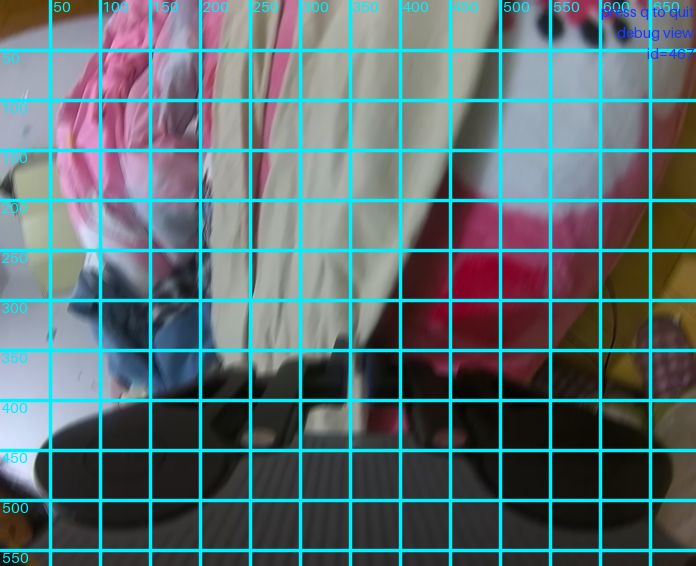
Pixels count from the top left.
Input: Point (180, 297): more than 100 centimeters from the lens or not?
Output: Nope
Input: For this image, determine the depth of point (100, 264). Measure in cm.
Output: 58.7 centimeters
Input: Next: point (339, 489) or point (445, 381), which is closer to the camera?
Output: Point (339, 489)
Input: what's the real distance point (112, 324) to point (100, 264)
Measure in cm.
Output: 14.4 centimeters
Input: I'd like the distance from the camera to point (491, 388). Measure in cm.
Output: 7.4 centimeters
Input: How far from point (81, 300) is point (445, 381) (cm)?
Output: 80.2 centimeters
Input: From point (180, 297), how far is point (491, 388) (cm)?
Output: 72.8 centimeters
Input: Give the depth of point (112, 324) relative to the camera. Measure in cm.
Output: 57.9 centimeters
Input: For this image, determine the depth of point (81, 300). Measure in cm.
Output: 54.9 centimeters
